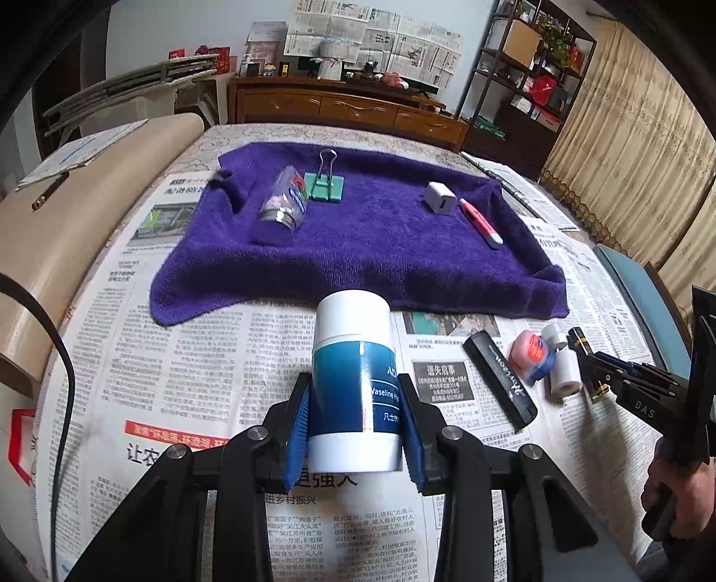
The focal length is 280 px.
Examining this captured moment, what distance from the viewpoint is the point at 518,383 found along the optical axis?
16.6 cm

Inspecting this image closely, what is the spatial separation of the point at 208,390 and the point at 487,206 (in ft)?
1.21

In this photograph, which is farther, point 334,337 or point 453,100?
point 453,100

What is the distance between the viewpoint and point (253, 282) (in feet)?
0.56

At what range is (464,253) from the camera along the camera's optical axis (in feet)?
0.84

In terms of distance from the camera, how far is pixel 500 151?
76.15 inches

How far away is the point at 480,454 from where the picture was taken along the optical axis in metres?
0.06

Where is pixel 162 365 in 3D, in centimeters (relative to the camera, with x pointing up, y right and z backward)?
(-3.3, -11.8, -13.8)

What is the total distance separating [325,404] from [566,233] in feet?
1.86

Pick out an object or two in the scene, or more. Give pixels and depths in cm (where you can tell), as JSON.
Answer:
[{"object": "white-and-blue Vaseline jar", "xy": [356, 381], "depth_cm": 9.2}, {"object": "purple towel", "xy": [358, 251]}, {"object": "small clear bottle", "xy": [284, 202]}, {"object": "newspaper", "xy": [179, 358], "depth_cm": 14.3}, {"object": "wooden sideboard", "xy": [349, 108], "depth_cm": 157.4}]

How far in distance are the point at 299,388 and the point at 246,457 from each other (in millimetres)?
38

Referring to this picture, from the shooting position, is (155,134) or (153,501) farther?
(155,134)

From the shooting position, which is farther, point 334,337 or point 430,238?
point 430,238

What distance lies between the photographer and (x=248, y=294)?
17.5 cm

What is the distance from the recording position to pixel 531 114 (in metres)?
1.59

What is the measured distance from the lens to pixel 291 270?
16.4 cm

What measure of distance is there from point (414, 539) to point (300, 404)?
0.10 metres

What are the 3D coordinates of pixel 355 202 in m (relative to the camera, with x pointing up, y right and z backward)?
(0.114, 0.002, -0.270)
